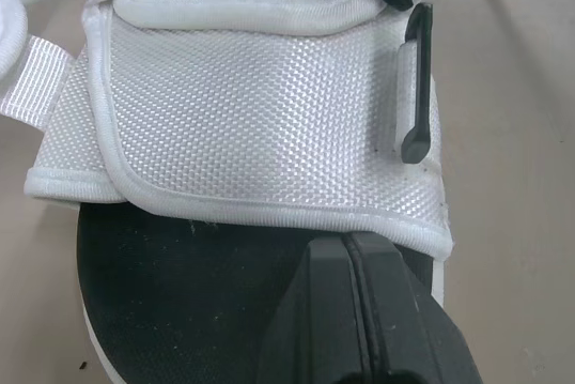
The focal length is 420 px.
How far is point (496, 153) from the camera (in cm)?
13.8
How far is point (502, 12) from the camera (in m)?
0.190
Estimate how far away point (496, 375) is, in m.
0.097
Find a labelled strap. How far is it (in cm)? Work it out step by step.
Position in the image: (26, 95)
Endpoints: (7, 116), (42, 39)
Size in the image = √((42 − 7)² + (116 − 39)²) = 85 px
Real size ≈ 2.3 cm
Distance from the camera = focal length × real size ÷ size in the image = 420 × 2.3 ÷ 85 = 11.4 cm
